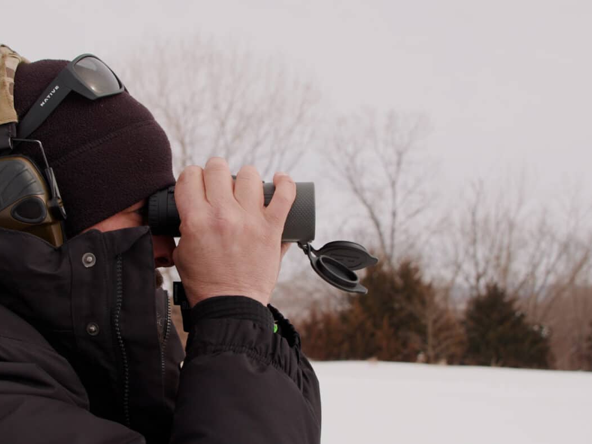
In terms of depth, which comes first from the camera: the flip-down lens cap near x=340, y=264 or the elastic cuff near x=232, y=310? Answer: Looking at the flip-down lens cap near x=340, y=264 and the elastic cuff near x=232, y=310, what sits nearer the lens is the elastic cuff.
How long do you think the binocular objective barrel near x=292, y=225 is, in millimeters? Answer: A ruler laid along the binocular objective barrel near x=292, y=225 would read about 155 millimeters.
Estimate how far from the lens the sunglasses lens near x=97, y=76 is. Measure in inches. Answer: The z-distance from the camera to the sunglasses lens near x=97, y=76 is 31.6 inches.
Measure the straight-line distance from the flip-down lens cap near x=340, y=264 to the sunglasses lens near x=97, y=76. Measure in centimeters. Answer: The straight-line distance between the flip-down lens cap near x=340, y=264 and the sunglasses lens near x=97, y=76 is 29.5 centimeters.
